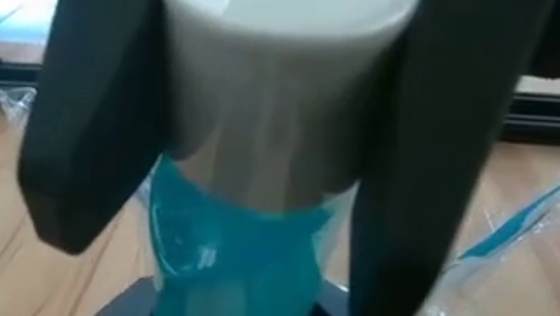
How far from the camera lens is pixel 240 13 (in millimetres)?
48

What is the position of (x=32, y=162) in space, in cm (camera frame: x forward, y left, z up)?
(4.2, 2.0, 0.0)

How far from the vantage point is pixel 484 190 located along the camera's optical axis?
0.488m

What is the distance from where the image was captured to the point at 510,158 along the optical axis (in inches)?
21.01

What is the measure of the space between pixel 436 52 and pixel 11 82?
61.1 centimetres

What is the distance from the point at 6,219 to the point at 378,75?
16.18 inches

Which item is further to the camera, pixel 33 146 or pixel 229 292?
pixel 229 292

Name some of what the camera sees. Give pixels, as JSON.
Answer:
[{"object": "teal tube", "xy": [240, 266]}]

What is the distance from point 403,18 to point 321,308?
0.054 m

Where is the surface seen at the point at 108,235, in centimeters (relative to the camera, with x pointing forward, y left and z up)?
(39.2, 12.5, -5.6)

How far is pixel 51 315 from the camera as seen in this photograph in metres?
0.323

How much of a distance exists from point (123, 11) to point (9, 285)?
349 millimetres

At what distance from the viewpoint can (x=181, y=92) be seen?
5.2 cm

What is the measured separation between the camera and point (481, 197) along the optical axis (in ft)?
1.565

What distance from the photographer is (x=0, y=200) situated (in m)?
0.417

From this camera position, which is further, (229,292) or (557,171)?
(557,171)

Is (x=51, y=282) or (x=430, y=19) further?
(x=51, y=282)

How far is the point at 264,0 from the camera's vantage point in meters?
0.050
